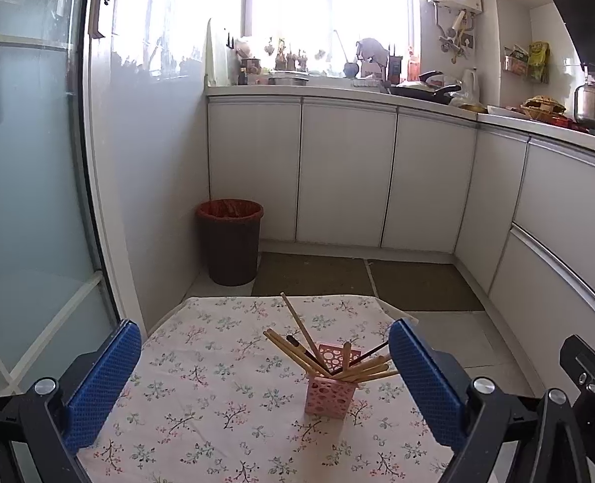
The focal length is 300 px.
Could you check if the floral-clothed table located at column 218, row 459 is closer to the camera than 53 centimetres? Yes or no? yes
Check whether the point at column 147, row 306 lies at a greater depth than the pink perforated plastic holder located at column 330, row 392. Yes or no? yes
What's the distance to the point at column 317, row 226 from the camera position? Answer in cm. Roughly 140.1 centimetres.
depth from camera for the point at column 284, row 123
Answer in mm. Roughly 1201 millimetres.
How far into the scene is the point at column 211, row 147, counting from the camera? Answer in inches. About 49.4 inches.
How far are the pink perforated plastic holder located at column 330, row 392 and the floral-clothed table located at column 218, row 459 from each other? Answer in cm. roughly 19.5 centimetres
